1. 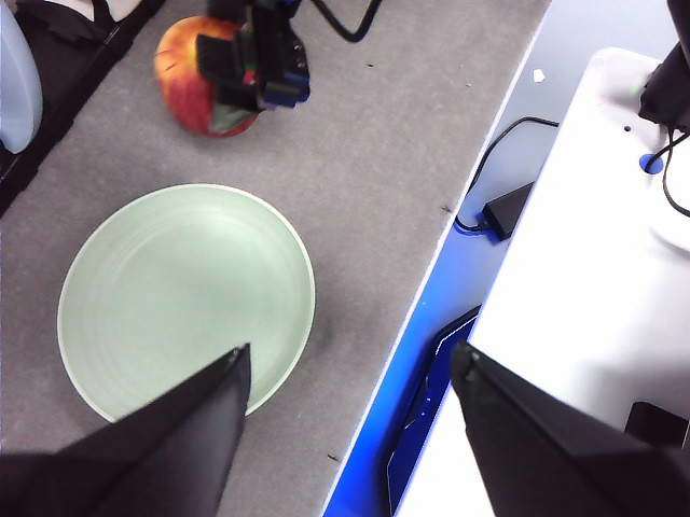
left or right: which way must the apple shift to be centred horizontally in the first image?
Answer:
right
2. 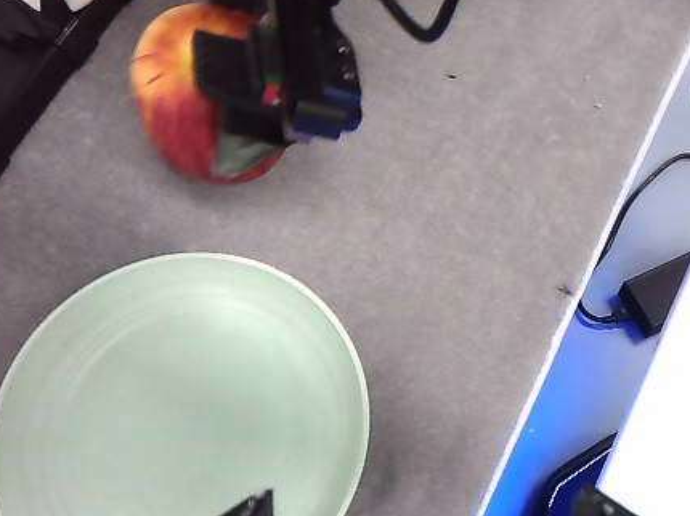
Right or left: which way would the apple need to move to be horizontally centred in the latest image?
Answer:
right
